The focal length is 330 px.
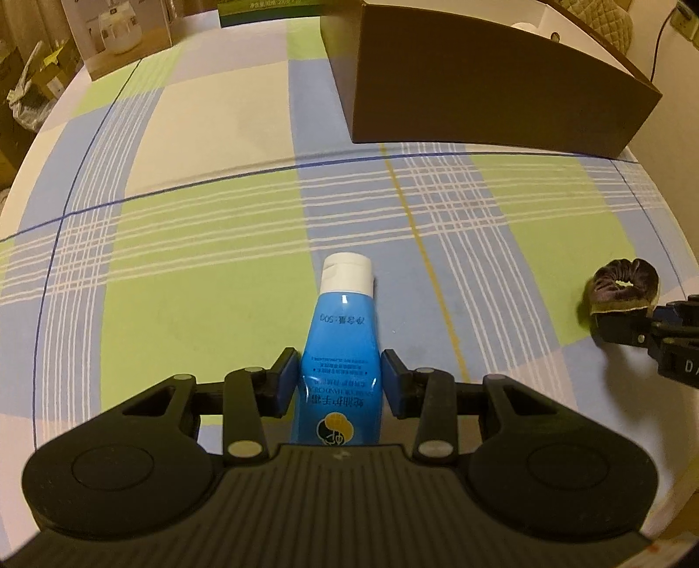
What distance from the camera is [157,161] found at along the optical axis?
22.3 cm

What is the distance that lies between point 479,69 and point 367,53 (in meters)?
0.082

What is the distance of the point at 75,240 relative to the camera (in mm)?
188

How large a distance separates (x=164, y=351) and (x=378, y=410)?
121 mm

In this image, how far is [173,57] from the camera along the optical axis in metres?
0.302

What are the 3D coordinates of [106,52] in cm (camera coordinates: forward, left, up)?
(26.0, 31.0, 29.6)

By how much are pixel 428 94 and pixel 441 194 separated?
73mm

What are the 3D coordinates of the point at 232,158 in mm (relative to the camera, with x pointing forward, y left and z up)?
(226, 83, 90)

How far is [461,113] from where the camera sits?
21.6 cm

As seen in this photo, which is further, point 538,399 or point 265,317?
point 265,317

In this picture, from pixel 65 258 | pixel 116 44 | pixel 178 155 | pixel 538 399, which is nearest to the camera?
pixel 538 399

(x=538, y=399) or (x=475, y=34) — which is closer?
(x=538, y=399)

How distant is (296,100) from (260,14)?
0.789ft

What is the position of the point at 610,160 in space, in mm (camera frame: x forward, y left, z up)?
(281, -334, 145)

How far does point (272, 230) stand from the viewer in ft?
0.661

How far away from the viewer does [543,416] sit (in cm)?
6.4

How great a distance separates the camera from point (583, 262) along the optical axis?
0.208 meters

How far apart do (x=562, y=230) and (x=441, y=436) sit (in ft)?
0.772

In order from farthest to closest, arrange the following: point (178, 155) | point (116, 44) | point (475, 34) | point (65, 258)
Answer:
point (116, 44) → point (178, 155) → point (65, 258) → point (475, 34)

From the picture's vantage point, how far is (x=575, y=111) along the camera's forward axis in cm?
21.8

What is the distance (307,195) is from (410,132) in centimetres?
9.5

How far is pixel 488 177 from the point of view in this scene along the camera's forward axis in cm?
23.7

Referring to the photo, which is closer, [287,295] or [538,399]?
[538,399]
